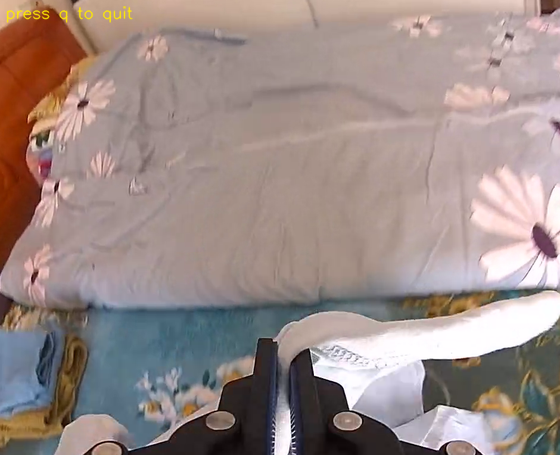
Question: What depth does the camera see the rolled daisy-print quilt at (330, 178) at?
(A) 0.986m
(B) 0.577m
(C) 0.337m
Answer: B

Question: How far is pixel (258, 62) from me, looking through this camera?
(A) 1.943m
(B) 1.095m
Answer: B

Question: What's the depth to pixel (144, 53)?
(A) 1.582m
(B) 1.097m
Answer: B

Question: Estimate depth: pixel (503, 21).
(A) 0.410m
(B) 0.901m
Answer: B

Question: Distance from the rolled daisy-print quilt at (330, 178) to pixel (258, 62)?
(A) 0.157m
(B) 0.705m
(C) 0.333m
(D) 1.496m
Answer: B

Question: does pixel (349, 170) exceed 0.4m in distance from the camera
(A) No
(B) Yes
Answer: B

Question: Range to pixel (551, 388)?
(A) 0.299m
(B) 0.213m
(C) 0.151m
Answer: A

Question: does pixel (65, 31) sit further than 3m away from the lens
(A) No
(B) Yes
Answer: A

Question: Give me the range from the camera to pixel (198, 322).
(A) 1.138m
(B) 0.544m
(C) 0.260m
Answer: B

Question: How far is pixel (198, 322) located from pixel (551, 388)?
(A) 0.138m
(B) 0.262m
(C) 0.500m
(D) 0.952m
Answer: C

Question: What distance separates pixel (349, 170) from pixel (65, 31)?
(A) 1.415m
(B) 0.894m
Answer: A

